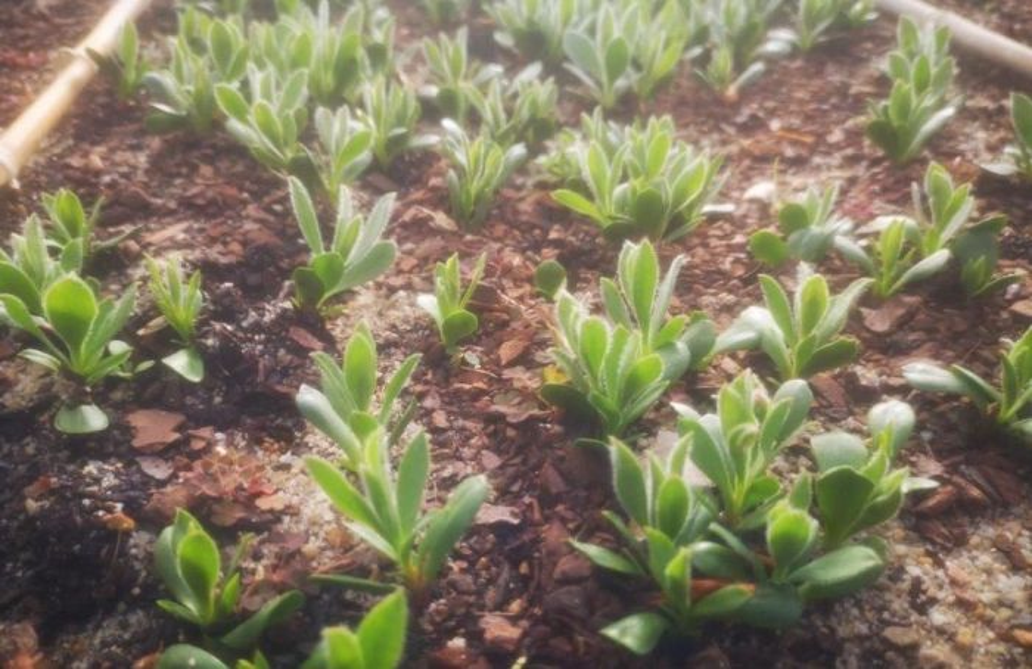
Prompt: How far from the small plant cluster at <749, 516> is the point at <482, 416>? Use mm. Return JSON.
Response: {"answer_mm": 159}

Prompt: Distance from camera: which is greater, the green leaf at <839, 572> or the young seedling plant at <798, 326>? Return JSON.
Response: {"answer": "young seedling plant"}

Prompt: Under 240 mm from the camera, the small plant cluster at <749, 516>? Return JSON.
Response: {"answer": false}

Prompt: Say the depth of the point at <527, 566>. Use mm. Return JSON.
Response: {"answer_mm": 445}

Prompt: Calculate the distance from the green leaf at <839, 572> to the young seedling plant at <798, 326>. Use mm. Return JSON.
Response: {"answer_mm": 154}

